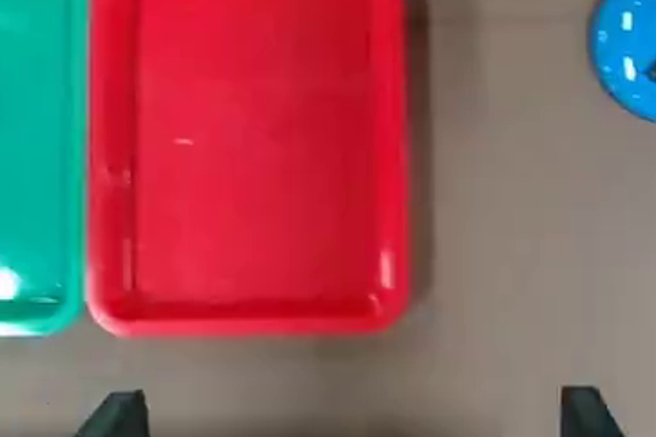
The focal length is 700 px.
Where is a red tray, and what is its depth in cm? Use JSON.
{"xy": [249, 193], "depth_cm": 60.3}
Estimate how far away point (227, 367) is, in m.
0.594
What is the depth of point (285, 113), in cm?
60.8
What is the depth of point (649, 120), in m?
0.609
